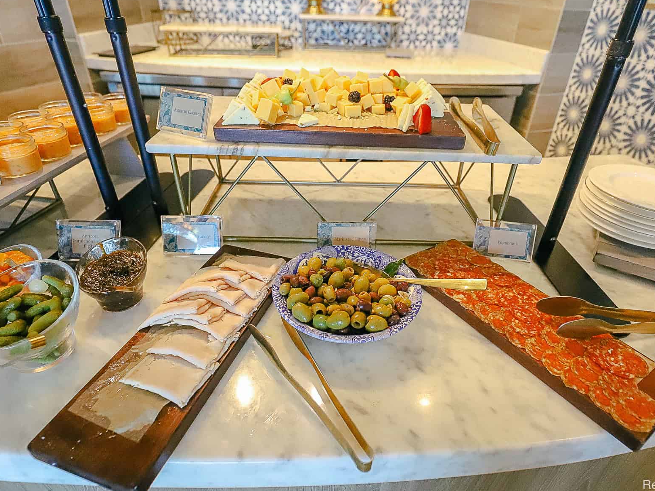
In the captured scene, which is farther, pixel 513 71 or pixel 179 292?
pixel 513 71

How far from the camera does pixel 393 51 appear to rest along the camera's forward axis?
272 cm

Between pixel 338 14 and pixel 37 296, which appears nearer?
pixel 37 296

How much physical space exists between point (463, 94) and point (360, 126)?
1625 mm

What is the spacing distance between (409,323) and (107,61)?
90.6 inches

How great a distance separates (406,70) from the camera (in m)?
2.35

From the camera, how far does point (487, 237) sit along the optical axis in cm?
105

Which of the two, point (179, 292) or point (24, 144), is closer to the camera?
point (179, 292)

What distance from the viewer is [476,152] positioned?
0.94m

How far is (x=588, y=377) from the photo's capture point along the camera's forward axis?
2.30ft

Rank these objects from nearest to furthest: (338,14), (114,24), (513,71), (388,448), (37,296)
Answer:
(388,448) < (37,296) < (114,24) < (513,71) < (338,14)

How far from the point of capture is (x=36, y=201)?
1.30 m

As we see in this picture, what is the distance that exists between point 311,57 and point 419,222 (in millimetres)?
1879

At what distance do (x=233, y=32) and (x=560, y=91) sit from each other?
1927mm

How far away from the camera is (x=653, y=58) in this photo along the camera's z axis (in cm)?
164

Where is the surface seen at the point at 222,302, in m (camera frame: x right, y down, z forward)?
(-0.21, 0.11, 0.82)

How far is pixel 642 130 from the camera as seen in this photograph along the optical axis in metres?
1.75

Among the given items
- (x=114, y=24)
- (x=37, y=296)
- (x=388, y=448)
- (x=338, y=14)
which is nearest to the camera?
(x=388, y=448)

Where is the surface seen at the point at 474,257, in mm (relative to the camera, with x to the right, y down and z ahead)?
(368, 30, 997)

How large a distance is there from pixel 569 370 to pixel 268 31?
249 centimetres

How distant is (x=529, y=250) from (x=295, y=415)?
0.74 m

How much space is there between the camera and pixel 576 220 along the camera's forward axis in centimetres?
128

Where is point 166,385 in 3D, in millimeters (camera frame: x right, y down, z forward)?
(-263, 229, 663)
